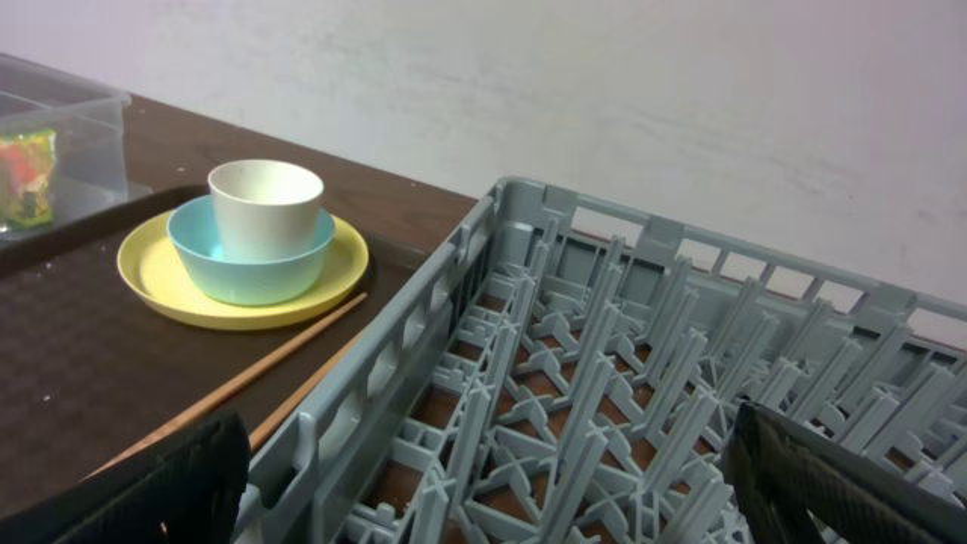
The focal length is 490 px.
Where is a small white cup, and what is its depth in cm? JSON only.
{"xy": [266, 191], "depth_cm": 36.9}
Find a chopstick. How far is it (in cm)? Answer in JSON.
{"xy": [219, 395], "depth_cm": 29.0}
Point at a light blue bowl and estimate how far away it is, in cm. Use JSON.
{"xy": [247, 284], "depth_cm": 34.5}
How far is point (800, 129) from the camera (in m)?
0.491
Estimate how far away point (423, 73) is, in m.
0.588
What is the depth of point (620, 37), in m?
0.508
